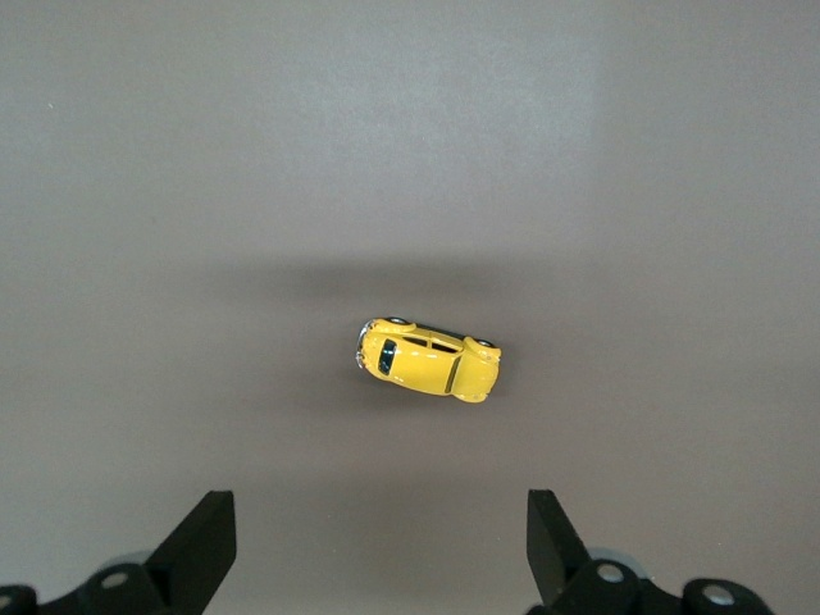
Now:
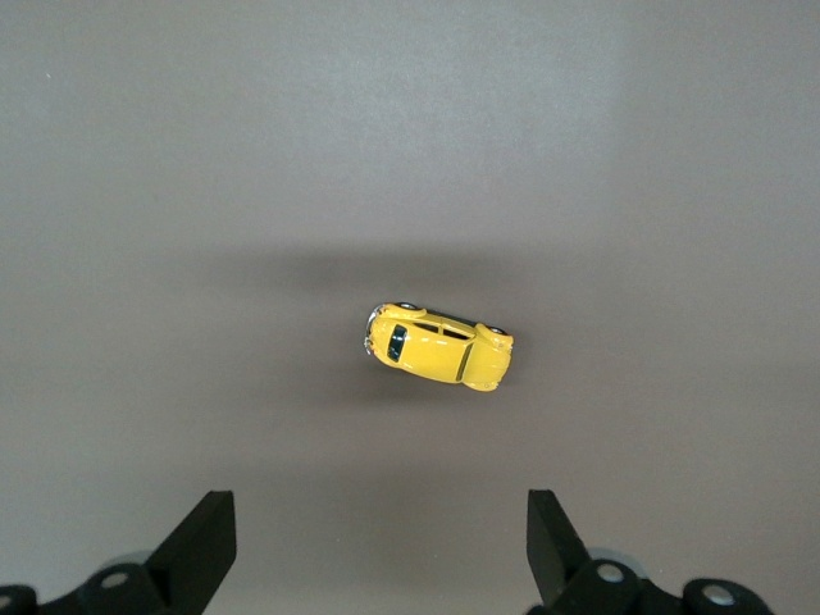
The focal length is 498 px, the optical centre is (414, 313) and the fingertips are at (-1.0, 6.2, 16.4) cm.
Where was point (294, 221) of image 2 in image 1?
[286, 240]
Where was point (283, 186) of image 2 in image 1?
[276, 207]
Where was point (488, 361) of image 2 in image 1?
[477, 374]
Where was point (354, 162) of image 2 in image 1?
[343, 183]
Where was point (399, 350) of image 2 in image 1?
[389, 364]
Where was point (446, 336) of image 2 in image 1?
[435, 350]
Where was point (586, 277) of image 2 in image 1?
[572, 289]
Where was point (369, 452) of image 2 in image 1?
[363, 463]
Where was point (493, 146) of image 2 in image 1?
[478, 166]
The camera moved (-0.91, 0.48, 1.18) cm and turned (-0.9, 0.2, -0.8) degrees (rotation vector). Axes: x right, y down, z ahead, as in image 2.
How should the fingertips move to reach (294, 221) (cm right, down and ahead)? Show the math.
Same point in image 1: (286, 240)
Lens distortion: small
Without the rotation = (286, 240) rotated by (0.9, -0.2, 0.8) degrees = (285, 230)
Disparity in x = 285 − 294 = -9 px, too small to triangulate
Depth ≈ 35.6 cm
Right of the camera = (x − centre x) × depth ÷ focal length = (294 − 414) × 35.6 ÷ 498 = -8.6 cm
Down from the camera = (y − centre y) × depth ÷ focal length = (221 − 313) × 35.6 ÷ 498 = -6.6 cm
From the fingertips = (right, down, depth) − fingertips = (-8.6, -6.6, 35.6) − (-1.0, 6.2, 16.4) = (-7.6, -12.8, 19.2) cm
Between the fingers? no
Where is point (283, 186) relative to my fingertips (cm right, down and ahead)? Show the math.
Same point in image 1: (276, 207)
Lens distortion: small
Without the rotation = (276, 207) rotated by (0.9, -0.2, 0.8) degrees = (275, 197)
Disparity in y = 197 − 186 = 11 px
Pixels from centre = 197 − 313 = -116 px
Depth = (focal length × move down − pixels from centre × move ahead) ÷ disparity = (498 × 0.48 − (-116) × 1.18) ÷ 11 = (239.04 − (-136.88)) ÷ 11 = 375.92 ÷ 11 = 34.2 cm
Right of the camera = (x − centre x) × depth ÷ focal length = (283 − 414) × 34.2 ÷ 498 = -9.0 cm
Down from the camera = (y − centre y) × depth ÷ focal length = (186 − 313) × 34.2 ÷ 498 = -8.7 cm
From the fingertips = (right, down, depth) − fingertips = (-9.0, -8.7, 34.2) − (-1.0, 6.2, 16.4) = (-8.0, -14.9, 17.8) cm
Between the fingers? no
